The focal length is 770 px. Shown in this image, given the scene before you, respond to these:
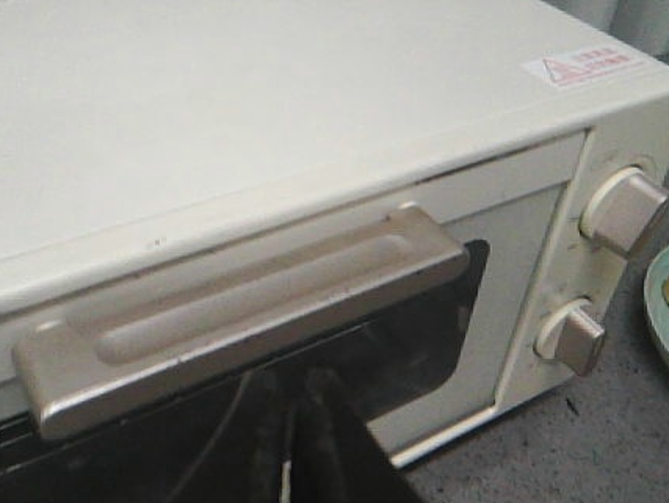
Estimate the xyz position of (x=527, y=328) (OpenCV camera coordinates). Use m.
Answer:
(0.085, 0.034, 0.351)

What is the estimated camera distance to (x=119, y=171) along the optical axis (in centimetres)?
22.4

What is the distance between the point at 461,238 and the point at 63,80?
152mm

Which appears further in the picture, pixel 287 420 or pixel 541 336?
pixel 541 336

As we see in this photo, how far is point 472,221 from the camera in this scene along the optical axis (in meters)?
0.282

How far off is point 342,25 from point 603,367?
270 mm

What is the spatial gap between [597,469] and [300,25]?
0.886 feet

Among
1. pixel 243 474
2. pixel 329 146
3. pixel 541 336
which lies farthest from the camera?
pixel 541 336

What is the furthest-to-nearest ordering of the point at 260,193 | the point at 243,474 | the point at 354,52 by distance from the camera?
the point at 354,52, the point at 260,193, the point at 243,474

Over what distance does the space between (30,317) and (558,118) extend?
0.609 ft

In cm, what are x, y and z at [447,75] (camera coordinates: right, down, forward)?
(4.2, -6.6, 28.9)

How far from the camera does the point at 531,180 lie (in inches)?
11.24

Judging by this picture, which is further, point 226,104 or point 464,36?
point 464,36

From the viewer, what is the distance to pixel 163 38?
29.4 cm

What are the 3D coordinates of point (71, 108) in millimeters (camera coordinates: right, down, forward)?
(-87, -47, 248)

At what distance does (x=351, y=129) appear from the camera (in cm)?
25.4

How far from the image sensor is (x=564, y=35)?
1.080 ft

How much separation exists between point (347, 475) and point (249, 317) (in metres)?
0.126

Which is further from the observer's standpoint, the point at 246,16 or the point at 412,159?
the point at 246,16

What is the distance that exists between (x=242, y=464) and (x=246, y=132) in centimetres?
17.4

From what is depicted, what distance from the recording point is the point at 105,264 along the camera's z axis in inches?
7.71

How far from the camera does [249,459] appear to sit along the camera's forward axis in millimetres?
86

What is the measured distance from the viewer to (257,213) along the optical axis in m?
0.216
